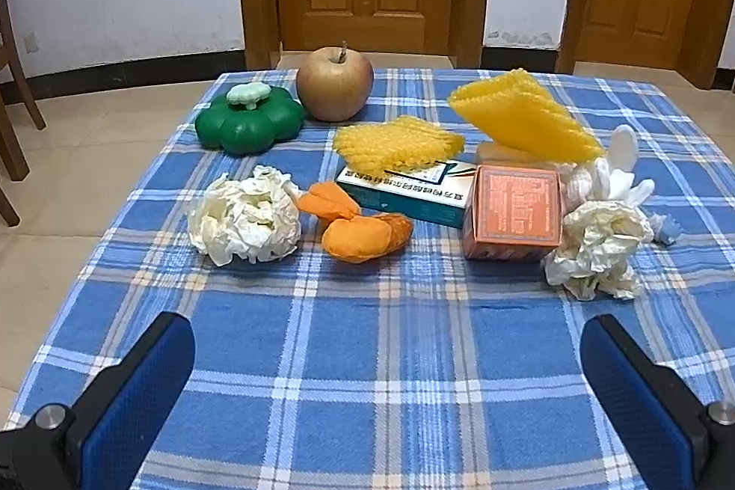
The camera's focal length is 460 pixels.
[request] To tow the orange box located at (514, 211) further from the centre of the photo, which side of it should the rope be tied to, left or right?
[reply] right
[request] Which image direction, left or right, takes a centred tool away from the green pumpkin-shaped container located at (256, 117)?
[reply] right
[request] If you covered the right half of this photo with your hand, would most of the orange box located at (514, 211) still be visible?
[reply] no
